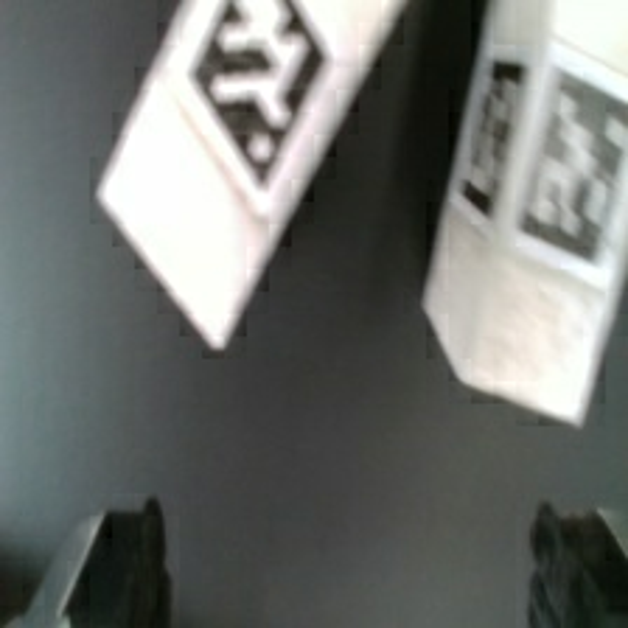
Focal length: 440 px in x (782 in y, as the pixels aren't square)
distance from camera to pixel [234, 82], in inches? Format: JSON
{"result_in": 3.5}
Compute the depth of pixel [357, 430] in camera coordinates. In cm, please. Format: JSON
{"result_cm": 13.7}
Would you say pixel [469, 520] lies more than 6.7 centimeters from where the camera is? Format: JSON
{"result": true}
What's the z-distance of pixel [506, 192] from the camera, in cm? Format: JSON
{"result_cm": 9.7}
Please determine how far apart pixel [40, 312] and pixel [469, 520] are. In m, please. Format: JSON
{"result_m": 0.134}
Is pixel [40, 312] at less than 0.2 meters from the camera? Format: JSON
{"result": true}
